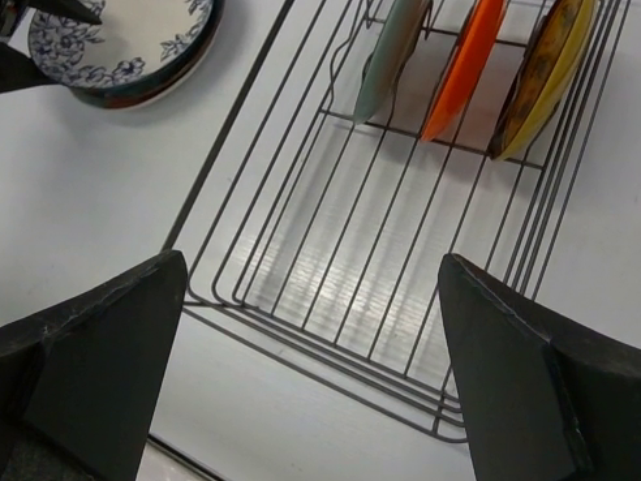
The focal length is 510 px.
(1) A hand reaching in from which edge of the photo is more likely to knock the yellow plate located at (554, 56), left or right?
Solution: Right
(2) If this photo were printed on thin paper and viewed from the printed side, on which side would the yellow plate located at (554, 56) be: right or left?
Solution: Right
